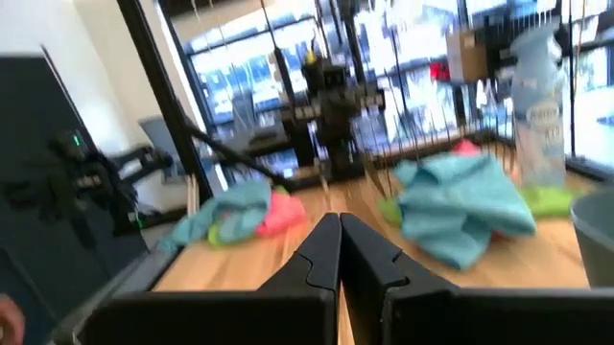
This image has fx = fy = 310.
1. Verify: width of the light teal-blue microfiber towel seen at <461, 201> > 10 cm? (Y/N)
Y
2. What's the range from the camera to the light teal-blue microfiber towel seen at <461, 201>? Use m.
0.385
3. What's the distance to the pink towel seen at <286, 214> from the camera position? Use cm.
61.6
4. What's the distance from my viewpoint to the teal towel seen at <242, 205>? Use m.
0.638
